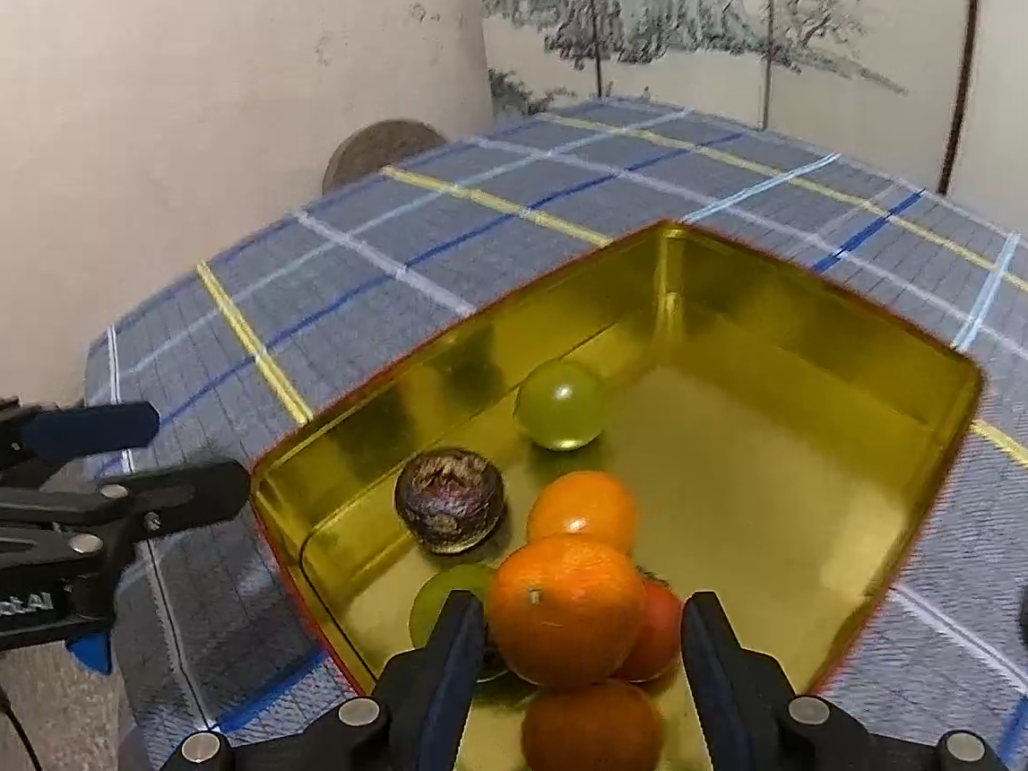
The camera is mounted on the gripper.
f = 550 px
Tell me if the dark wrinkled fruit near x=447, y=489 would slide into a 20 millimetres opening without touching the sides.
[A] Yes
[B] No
[B]
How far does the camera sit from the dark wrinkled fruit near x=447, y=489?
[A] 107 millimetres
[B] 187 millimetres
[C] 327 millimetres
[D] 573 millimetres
[B]
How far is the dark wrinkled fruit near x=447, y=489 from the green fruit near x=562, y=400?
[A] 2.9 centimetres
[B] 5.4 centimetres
[B]
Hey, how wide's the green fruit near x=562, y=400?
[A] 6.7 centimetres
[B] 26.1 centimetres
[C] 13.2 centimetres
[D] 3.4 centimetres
[D]
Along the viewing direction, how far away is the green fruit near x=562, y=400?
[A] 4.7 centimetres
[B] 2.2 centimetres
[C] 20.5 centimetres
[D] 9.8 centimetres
[C]
